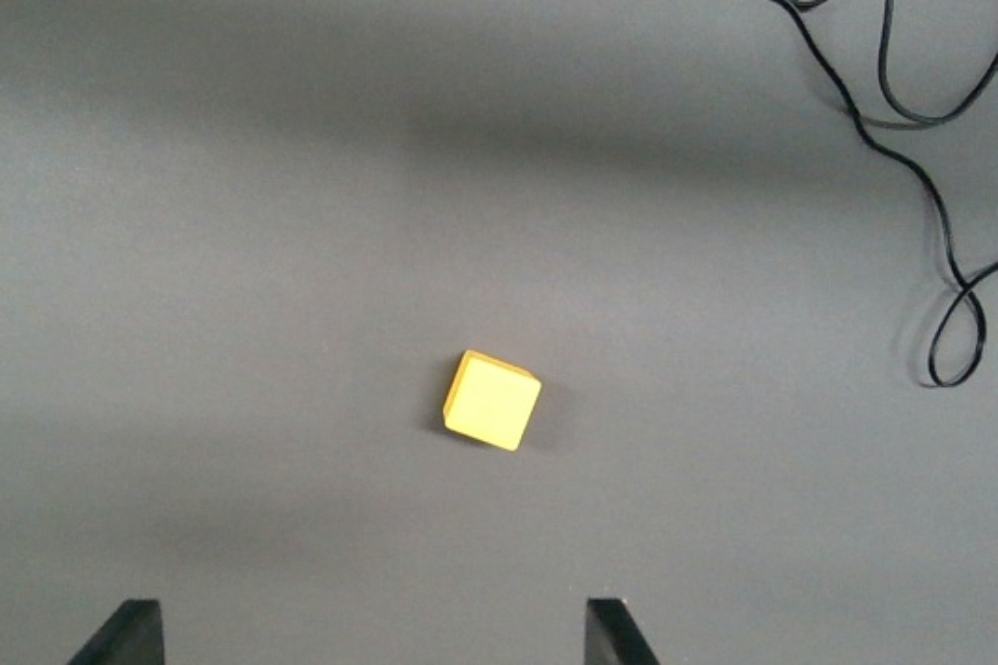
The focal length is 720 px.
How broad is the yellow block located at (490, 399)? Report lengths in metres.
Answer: 0.05
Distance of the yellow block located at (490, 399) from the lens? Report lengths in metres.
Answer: 0.47
